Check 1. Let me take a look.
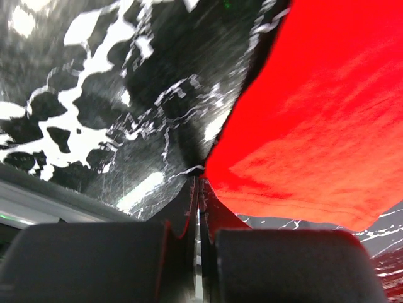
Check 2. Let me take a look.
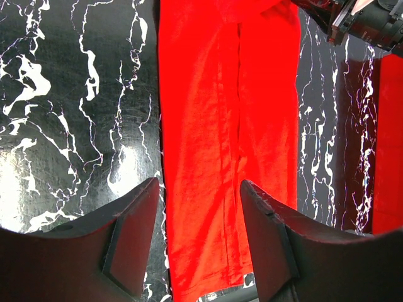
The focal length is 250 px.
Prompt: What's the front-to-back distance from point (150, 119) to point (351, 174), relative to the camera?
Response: roughly 21.6cm

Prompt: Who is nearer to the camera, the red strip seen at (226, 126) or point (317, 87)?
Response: the red strip seen at (226, 126)

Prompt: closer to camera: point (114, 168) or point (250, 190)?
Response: point (250, 190)

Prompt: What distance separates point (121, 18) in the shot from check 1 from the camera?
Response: roughly 8.8cm

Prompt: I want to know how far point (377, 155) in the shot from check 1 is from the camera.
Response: roughly 15.5cm

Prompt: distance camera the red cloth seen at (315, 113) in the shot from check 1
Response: roughly 12.8cm

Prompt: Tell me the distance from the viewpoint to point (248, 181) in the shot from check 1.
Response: roughly 15.7cm

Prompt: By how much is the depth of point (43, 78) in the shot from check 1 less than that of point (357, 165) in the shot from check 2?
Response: 42.3cm

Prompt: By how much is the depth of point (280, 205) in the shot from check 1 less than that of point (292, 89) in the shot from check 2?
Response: 21.4cm

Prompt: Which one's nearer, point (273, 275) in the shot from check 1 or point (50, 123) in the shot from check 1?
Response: point (273, 275) in the shot from check 1

